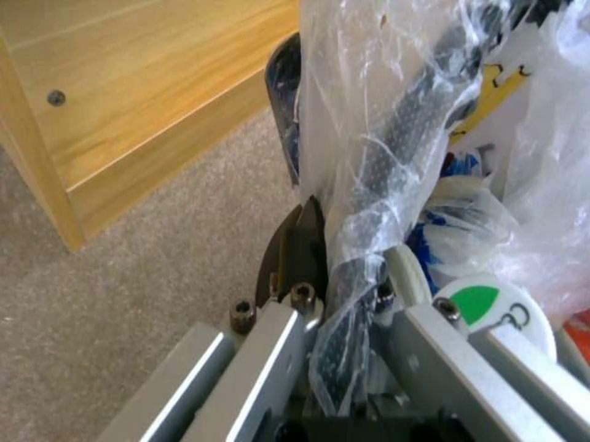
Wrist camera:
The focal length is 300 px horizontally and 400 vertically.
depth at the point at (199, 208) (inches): 15.7
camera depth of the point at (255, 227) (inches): 16.6
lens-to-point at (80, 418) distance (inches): 11.2
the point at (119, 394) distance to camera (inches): 11.9
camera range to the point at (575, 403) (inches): 2.6
